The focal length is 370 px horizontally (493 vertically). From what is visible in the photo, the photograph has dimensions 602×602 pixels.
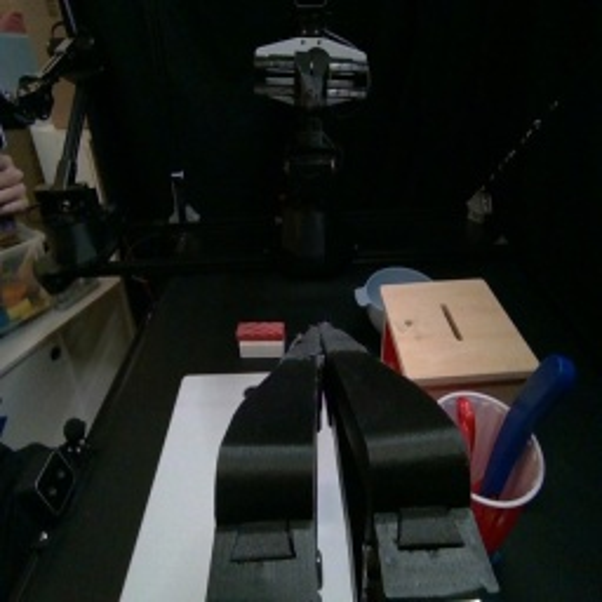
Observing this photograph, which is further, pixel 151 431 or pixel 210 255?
pixel 210 255

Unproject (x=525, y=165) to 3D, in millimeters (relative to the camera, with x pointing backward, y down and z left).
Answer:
(-771, -216, -470)

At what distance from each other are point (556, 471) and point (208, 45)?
0.862 m

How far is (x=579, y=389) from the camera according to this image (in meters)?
0.529

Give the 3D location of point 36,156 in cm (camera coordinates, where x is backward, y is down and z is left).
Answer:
(-128.6, -38.5, 94.4)

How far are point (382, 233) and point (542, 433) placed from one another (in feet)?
1.595

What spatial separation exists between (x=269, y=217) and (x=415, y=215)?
0.375 metres

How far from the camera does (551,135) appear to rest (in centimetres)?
68.6

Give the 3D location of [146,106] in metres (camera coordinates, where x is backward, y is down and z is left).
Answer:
(-0.851, -0.340, 0.365)

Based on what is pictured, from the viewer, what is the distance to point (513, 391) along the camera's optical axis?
40.4 cm

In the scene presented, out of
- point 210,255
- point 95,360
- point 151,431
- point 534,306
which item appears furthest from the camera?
point 95,360

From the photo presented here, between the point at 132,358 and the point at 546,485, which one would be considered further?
the point at 132,358

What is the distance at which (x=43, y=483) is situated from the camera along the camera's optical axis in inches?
14.98

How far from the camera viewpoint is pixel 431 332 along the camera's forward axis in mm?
441

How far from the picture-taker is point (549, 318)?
2.119ft

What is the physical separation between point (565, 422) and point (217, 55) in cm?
83.2

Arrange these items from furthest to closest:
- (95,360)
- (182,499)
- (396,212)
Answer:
1. (95,360)
2. (396,212)
3. (182,499)

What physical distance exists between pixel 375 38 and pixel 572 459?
709mm

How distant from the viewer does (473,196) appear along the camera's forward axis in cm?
93.7

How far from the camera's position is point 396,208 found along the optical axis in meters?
0.963

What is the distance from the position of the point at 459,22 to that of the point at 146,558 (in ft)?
3.038

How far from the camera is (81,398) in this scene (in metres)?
1.223

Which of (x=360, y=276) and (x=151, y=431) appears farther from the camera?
(x=360, y=276)
